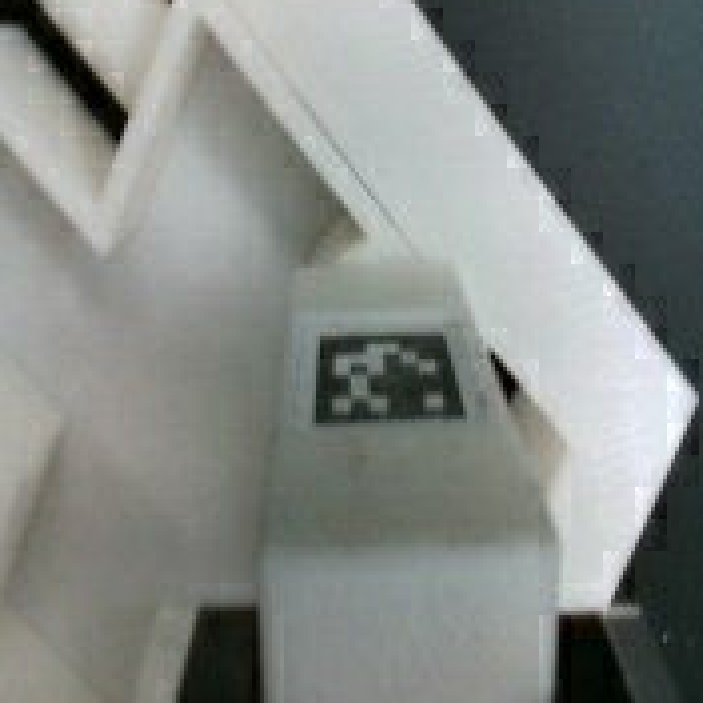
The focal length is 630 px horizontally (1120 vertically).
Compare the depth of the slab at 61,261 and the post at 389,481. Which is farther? The slab
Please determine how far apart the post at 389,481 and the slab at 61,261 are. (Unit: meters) 0.103 meters
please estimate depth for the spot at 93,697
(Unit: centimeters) 16.0 centimeters
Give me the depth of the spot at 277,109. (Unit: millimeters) 116 millimeters
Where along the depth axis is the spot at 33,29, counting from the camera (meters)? 0.138 meters
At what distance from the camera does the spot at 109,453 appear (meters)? 0.151 meters
